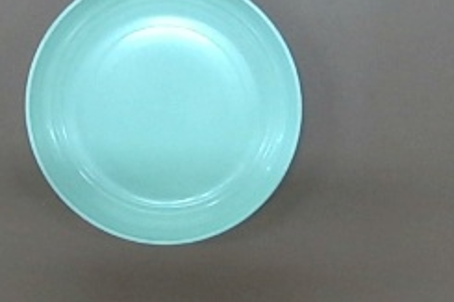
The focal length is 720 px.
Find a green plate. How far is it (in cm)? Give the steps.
Location: (163, 108)
Edges: (25, 107), (301, 107)
Span in the image = 301 - 25 = 276 px
True span ~ 19.7 cm
Distance = focal length * true span / span in the image = 720 * 19.7 / 276 = 51.4 cm
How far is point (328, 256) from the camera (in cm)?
55.6
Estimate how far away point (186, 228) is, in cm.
53.2
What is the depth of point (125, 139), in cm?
53.6
